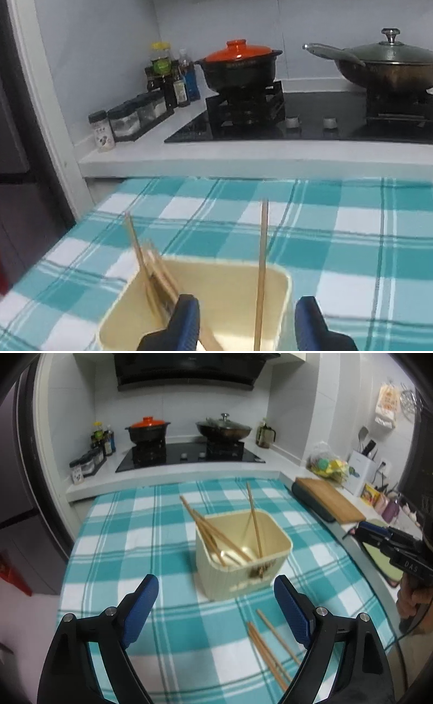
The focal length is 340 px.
the orange-lidded pot near (241, 64) depth estimate: 0.869 m
the wok near (393, 64) depth estimate: 0.654 m
the spot at (41, 341) depth estimate: 0.420 m
the spot at (16, 349) depth estimate: 0.410 m
the spot at (235, 9) depth estimate: 1.124 m
